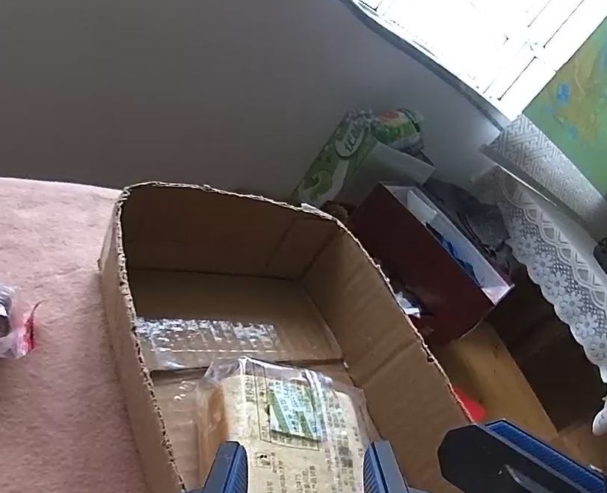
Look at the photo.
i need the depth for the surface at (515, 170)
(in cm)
~118.9 centimetres.
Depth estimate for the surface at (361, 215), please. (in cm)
~86.5 centimetres.
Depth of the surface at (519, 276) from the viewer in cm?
~115.5 centimetres.
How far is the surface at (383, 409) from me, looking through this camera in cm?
~27.6 centimetres.
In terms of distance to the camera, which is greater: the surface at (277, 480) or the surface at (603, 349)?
The surface at (603, 349).
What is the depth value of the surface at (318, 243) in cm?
~33.4 centimetres.
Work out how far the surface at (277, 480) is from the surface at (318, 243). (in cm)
~19.6 centimetres.
